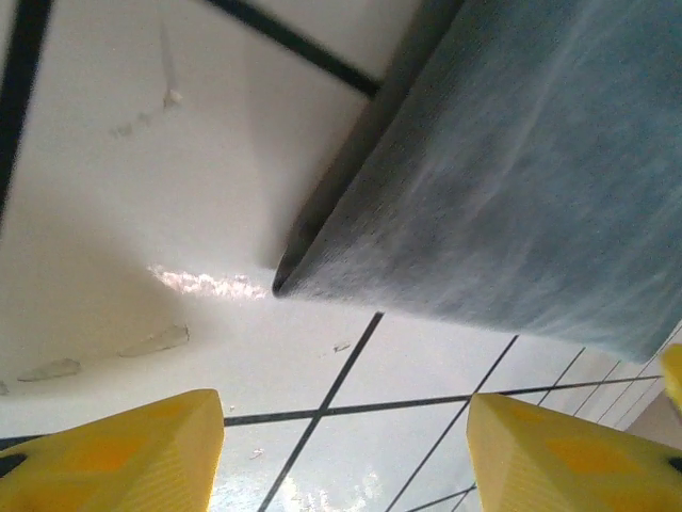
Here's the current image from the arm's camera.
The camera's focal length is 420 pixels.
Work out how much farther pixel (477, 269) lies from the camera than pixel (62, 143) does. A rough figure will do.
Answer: 7 centimeters
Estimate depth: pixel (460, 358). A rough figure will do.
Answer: 18 centimeters
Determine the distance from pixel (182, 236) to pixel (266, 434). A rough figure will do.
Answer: 8 centimeters
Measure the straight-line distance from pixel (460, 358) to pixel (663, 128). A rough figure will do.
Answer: 11 centimeters
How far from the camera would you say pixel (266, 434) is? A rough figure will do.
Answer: 14 centimeters
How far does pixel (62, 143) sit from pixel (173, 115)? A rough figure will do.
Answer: 2 centimeters
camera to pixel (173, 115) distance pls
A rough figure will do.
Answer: 7 centimeters
